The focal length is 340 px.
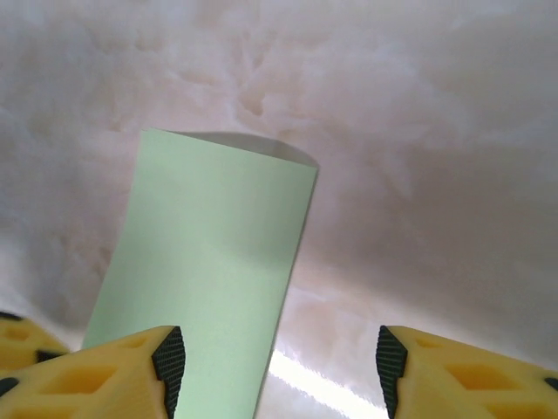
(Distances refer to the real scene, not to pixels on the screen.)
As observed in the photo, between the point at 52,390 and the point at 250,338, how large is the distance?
3.63 inches

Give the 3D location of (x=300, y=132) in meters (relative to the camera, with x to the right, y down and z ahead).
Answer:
(0.009, -0.033, 0.138)

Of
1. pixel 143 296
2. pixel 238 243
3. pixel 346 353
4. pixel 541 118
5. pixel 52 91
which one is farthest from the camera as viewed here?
pixel 52 91

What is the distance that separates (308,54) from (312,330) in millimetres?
110

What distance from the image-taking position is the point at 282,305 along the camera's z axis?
0.14 metres

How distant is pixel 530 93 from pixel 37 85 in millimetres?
260

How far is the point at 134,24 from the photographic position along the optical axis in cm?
17.9

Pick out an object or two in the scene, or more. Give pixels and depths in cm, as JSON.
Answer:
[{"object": "sheet", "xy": [209, 262], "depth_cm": 15.7}]

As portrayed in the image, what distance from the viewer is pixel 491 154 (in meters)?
0.11

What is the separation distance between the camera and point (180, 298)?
0.540 feet

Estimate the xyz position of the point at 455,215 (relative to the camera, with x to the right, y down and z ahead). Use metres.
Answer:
(0.059, 0.001, 0.114)

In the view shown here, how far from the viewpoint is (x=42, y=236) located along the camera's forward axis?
212mm

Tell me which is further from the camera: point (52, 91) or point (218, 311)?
point (52, 91)

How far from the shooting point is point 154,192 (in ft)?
0.56

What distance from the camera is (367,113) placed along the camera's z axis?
127 millimetres

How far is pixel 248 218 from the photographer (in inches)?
5.84

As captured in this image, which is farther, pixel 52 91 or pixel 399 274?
pixel 52 91

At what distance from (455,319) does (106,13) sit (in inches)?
8.86
